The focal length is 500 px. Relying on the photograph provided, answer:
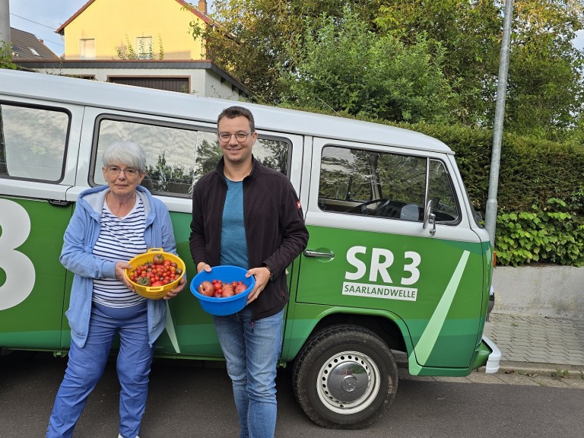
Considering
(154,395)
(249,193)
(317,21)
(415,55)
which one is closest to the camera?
(249,193)

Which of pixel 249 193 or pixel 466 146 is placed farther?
pixel 466 146

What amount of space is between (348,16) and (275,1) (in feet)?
19.5

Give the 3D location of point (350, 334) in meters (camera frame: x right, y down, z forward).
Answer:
(0.42, 0.84, 3.67)

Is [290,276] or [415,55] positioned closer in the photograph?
[290,276]

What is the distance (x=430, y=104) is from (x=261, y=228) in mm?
7080

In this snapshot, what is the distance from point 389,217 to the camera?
12.2 ft

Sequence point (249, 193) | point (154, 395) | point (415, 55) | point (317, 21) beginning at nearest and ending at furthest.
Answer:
point (249, 193)
point (154, 395)
point (415, 55)
point (317, 21)

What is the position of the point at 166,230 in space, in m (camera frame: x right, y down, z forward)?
(-0.78, 0.07, 3.08)

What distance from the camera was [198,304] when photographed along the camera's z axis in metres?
3.47

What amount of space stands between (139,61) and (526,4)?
439 inches

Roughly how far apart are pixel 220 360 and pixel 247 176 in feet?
5.15

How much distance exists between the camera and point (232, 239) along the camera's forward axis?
280cm

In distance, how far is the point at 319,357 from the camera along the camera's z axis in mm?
3640

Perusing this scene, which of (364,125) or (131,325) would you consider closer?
(131,325)

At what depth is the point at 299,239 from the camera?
112 inches

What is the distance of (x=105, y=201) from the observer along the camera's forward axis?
9.80ft

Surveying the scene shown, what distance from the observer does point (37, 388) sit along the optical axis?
3992mm

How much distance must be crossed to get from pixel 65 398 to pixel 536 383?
462cm

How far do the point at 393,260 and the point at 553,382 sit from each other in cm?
309

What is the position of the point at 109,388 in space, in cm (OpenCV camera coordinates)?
(-153, 142, 414)

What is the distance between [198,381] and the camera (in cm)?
448

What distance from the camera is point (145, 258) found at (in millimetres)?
2917
